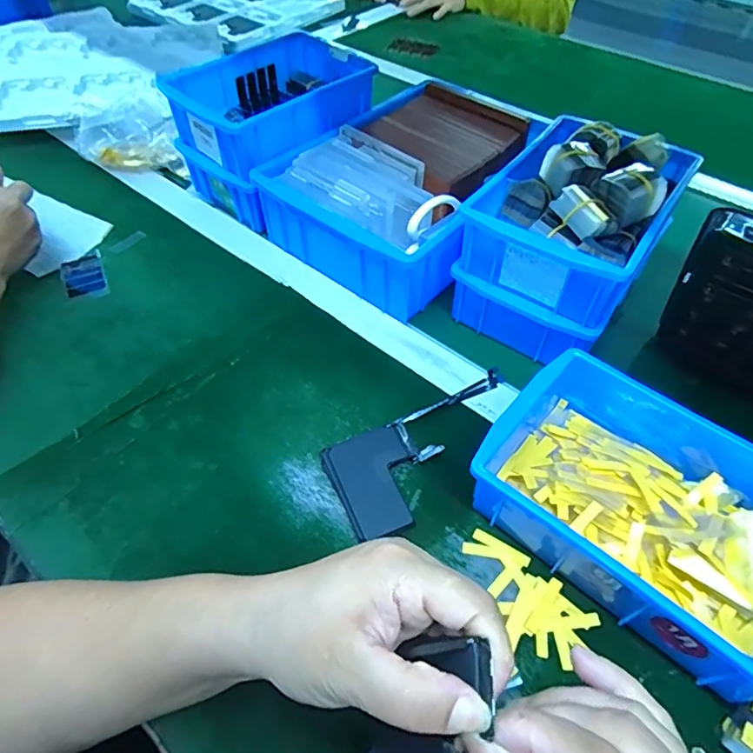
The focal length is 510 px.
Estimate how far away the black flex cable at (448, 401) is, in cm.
41.2
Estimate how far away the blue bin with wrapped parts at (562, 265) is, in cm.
42.5
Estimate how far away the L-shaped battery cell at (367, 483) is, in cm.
36.9
